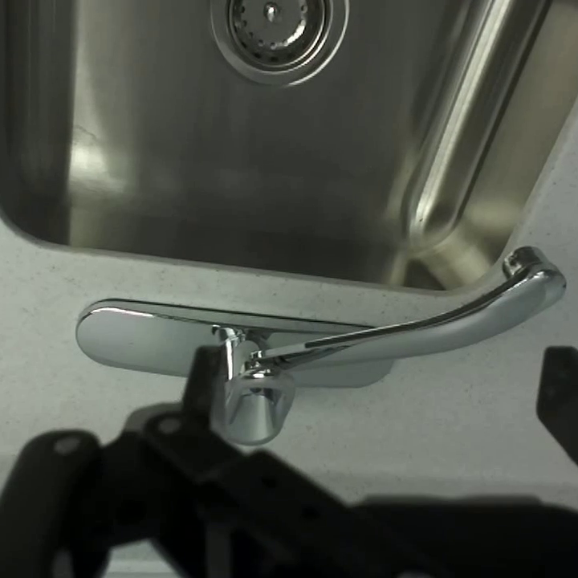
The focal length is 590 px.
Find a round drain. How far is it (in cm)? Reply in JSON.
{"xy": [278, 37], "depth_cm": 53.0}
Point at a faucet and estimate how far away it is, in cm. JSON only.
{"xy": [353, 348], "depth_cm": 35.9}
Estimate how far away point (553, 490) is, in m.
0.620
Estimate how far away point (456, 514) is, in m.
0.093
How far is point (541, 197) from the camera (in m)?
0.444
